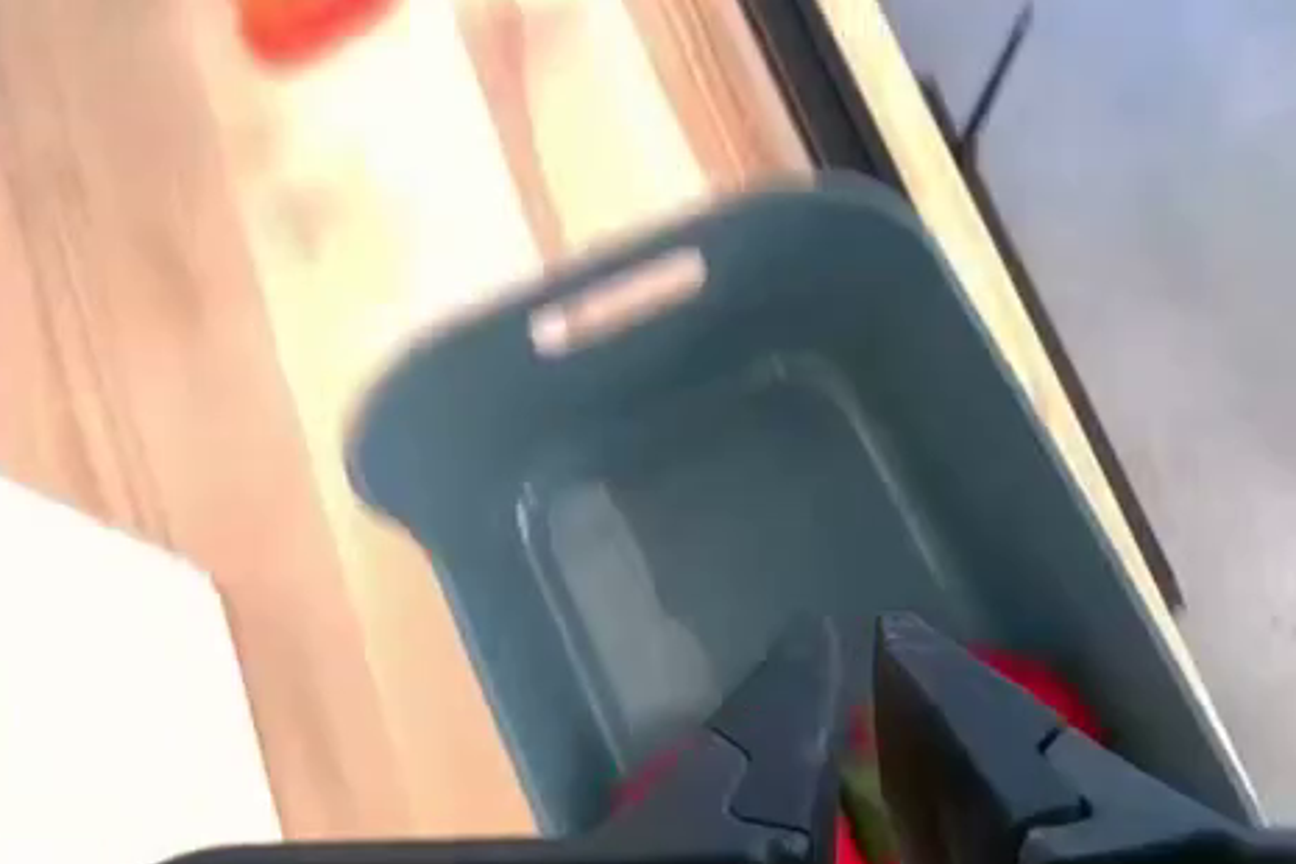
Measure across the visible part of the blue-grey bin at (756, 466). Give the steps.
Real span ≈ 14.1 cm
Edge pixels: (511, 752), (1054, 455)
Span in the image = √((1054 − 511)² + (752 − 455)²) = 619 px
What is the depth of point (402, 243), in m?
0.295
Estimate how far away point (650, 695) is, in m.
0.258
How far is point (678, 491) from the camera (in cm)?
27.1
